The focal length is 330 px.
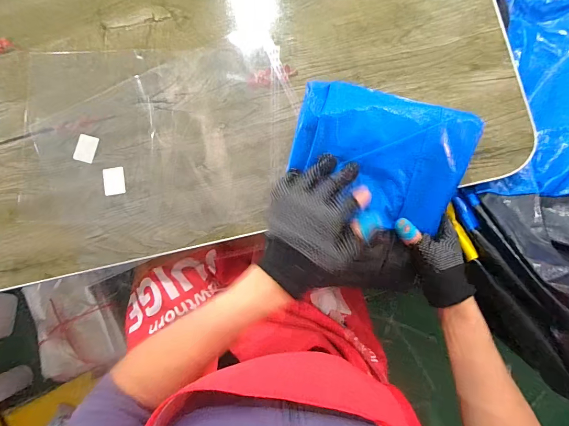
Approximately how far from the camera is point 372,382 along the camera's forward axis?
305mm

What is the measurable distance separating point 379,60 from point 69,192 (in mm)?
484

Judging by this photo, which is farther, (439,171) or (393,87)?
(393,87)

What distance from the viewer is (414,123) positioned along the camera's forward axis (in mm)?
380

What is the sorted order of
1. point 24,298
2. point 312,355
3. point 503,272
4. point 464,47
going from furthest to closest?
point 24,298, point 464,47, point 503,272, point 312,355

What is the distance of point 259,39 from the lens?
48.1 centimetres

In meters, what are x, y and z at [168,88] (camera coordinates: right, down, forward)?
(-0.171, -0.185, 0.487)

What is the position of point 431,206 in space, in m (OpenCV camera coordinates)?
(0.176, -0.009, 0.400)

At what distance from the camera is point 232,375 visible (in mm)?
286

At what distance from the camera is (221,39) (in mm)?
488

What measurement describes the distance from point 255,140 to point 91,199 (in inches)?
9.94

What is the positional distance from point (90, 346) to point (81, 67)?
0.720m

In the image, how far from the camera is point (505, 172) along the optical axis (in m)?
0.450

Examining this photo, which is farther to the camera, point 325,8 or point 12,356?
point 12,356

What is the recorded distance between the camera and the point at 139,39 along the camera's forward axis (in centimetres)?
49.4

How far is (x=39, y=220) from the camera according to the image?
1.572 ft

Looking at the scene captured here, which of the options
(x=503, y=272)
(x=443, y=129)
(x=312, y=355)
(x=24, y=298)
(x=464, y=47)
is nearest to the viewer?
(x=312, y=355)

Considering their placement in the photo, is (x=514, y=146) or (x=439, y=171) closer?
(x=439, y=171)

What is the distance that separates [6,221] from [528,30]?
2.808 ft

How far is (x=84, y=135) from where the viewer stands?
48.6 centimetres

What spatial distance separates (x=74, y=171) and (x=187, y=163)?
16.7 cm

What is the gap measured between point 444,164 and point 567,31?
15.17 inches

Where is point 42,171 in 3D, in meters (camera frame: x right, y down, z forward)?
(-0.358, -0.062, 0.486)
